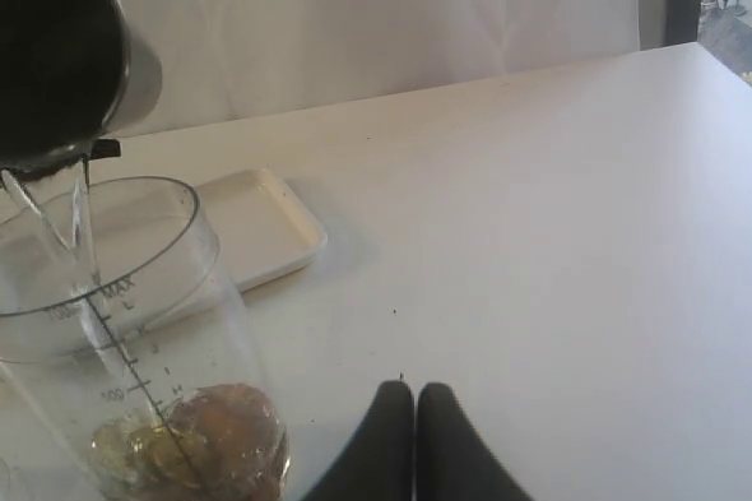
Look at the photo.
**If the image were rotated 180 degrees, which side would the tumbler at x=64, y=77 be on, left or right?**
right

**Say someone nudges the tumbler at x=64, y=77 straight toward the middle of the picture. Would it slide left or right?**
right

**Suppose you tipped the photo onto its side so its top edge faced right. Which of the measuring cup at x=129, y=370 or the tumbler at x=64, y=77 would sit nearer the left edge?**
the measuring cup

